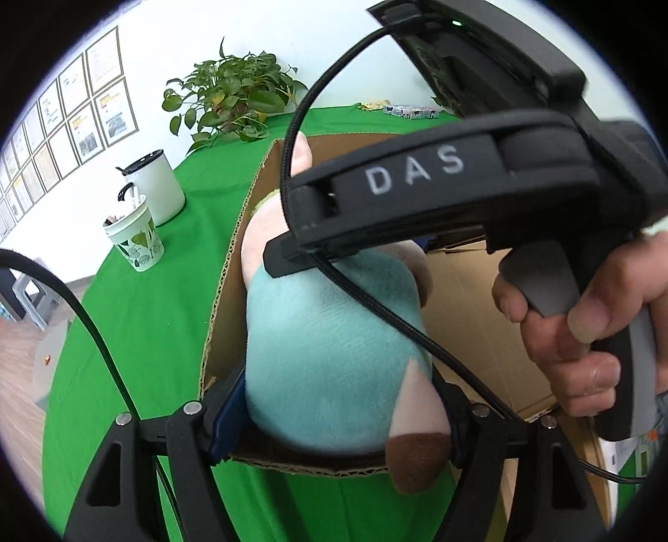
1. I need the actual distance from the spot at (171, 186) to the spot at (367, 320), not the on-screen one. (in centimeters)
Around 37.5 cm.
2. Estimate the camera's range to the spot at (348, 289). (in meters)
Depth: 0.081 m.
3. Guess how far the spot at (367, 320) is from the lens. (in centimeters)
I'd say 8.2 cm.
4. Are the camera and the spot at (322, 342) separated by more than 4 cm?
Yep
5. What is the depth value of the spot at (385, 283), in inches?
Somewhere near 3.6 in.
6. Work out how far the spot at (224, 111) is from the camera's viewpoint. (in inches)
About 21.5 in.
